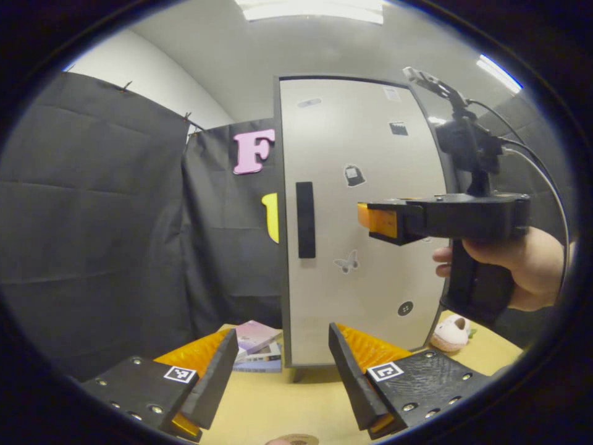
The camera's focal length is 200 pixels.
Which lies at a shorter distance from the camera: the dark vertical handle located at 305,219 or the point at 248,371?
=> dark vertical handle located at 305,219
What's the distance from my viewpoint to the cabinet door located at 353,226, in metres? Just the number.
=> 0.367
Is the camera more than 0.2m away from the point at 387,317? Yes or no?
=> Yes
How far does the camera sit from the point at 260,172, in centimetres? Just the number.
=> 113.4
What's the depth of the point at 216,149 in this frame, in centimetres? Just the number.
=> 117.4
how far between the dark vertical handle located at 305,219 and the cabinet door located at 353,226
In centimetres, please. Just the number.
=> 9.7
